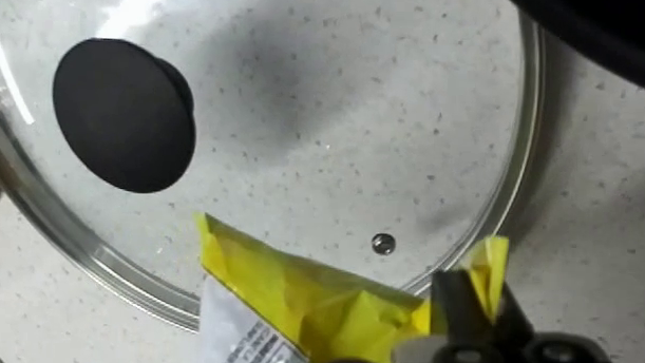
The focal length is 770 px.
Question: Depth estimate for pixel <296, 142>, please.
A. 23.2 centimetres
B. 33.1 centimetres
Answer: B

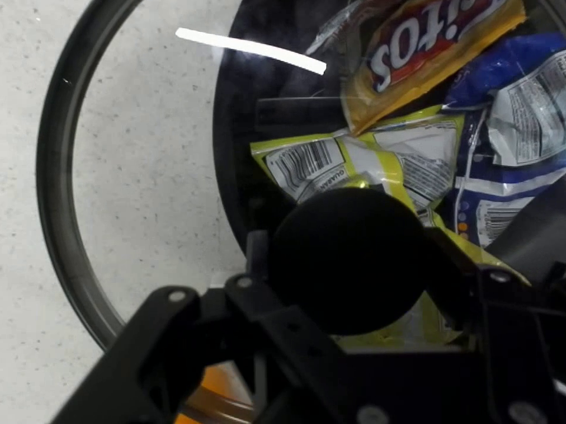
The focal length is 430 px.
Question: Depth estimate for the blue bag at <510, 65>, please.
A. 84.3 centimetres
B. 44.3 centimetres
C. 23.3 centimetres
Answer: C

